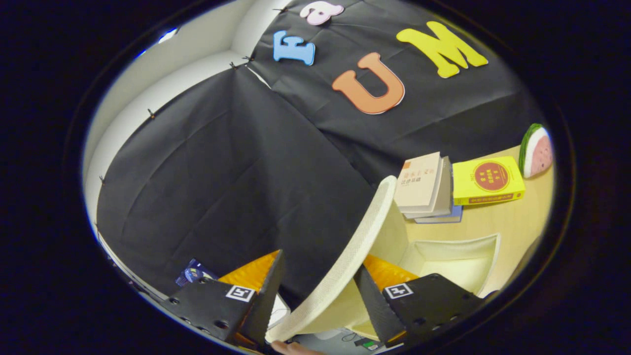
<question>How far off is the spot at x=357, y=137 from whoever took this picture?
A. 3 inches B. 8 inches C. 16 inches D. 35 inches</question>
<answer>D</answer>
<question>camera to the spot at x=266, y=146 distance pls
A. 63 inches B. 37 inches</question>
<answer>B</answer>
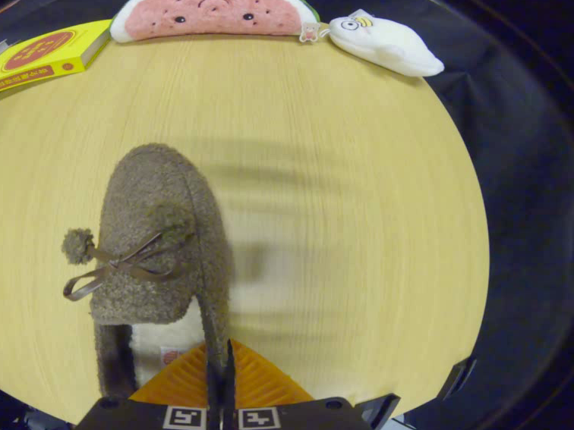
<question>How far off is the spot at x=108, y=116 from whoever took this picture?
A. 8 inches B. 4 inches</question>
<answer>A</answer>
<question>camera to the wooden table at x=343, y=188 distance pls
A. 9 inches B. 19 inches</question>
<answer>A</answer>
